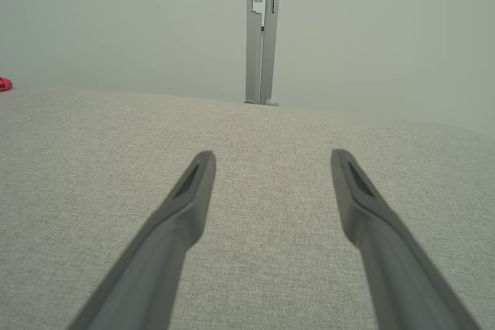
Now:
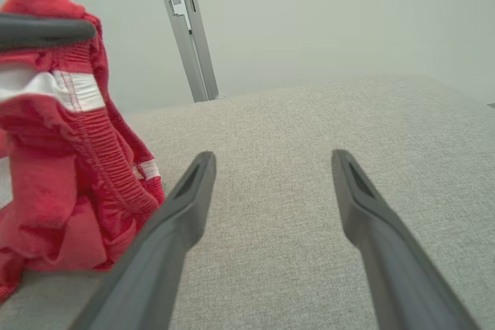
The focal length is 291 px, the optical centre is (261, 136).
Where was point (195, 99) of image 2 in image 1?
[247, 99]
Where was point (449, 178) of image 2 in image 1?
out of view
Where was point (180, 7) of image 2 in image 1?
[259, 6]
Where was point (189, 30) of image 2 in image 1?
[262, 29]
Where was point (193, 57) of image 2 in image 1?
[257, 57]
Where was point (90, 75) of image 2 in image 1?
moved
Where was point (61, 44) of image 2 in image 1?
moved
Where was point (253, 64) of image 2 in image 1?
[313, 78]
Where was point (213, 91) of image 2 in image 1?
[266, 96]
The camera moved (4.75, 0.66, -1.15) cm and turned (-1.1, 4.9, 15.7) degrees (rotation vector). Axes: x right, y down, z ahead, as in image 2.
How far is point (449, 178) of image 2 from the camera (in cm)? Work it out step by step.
Match in image 1: out of view, so can't triangulate
Depth: about 27.2 cm
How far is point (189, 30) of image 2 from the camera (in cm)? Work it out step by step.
Match in image 1: (262, 29)
Lens distortion: small
Without the rotation = (262, 29) rotated by (1.1, -4.9, -15.7) degrees = (207, 29)
Parallax in x = 207 - 189 = 18 px
Pixels from centre = 207 - 261 = -54 px
Depth = (focal length * move right - pixels from centre * move ahead) / parallax = (291 * 4.75 - (-54) * (-1.15)) / 18 = (1382.25 - 62.1) / 18 = 1320.15 / 18 = 73.3 cm
